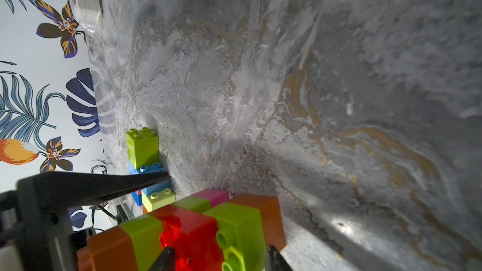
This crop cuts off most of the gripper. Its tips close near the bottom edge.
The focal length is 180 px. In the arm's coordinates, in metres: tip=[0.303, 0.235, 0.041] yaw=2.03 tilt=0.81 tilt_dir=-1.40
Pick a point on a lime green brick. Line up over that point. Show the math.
Lime green brick: at (241, 238)
Going straight down, the gripper lands at: (223, 256)
Error right in the picture: about 0.011 m
Error up in the picture: about 0.015 m
Picture right, in the arm's axes = (cos(yaw), sin(yaw)) = (cos(2.03), sin(2.03)) = (-0.443, 0.896)
Picture up, in the arm's axes = (-sin(yaw), cos(yaw)) = (-0.896, -0.443)
Move = error right * picture right + error up * picture up = 0.011 * (-0.443, 0.896) + 0.015 * (-0.896, -0.443) = (-0.018, 0.003) m
Target = tip + move = (0.303, 0.235) + (-0.018, 0.003) = (0.285, 0.238) m
Length of the move = sqrt((-0.018)^2 + 0.003^2) = 0.018 m
Already lined up (within 0.02 m)? 0.018 < 0.02, so yes
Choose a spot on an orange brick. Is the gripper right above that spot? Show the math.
Orange brick: at (110, 247)
Going straight down, the gripper lands at: (223, 256)
Error right in the picture: about -0.047 m
Error up in the picture: about 0.001 m
Picture right, in the arm's axes = (cos(yaw), sin(yaw)) = (cos(2.03), sin(2.03)) = (-0.443, 0.896)
Picture up, in the arm's axes = (-sin(yaw), cos(yaw)) = (-0.896, -0.443)
Move = error right * picture right + error up * picture up = -0.047 * (-0.443, 0.896) + 0.001 * (-0.896, -0.443) = (0.020, -0.043) m
Target = tip + move = (0.303, 0.235) + (0.020, -0.043) = (0.323, 0.192) m
Length of the move = sqrt(0.020^2 + (-0.043)^2) = 0.047 m
Lined up (within 0.02 m)? 0.047 >= 0.02, so no
